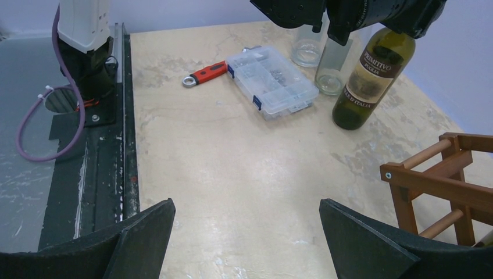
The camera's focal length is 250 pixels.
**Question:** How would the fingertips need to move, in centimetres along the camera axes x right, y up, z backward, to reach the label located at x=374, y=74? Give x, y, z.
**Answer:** 21.1, 15.2, -27.8

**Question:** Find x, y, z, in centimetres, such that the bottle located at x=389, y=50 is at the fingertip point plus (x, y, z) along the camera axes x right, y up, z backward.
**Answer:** 22.1, 18.1, -24.9

